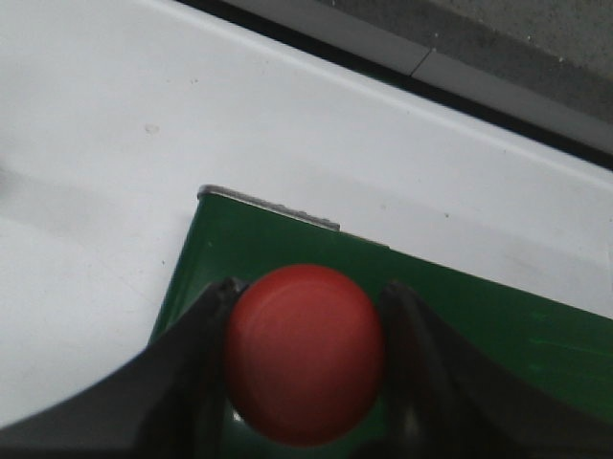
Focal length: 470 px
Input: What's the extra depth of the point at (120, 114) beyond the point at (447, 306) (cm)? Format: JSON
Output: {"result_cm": 5.6}
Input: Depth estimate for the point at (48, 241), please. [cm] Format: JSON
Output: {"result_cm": 28.5}
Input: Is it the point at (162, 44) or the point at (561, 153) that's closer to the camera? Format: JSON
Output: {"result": "point at (162, 44)"}
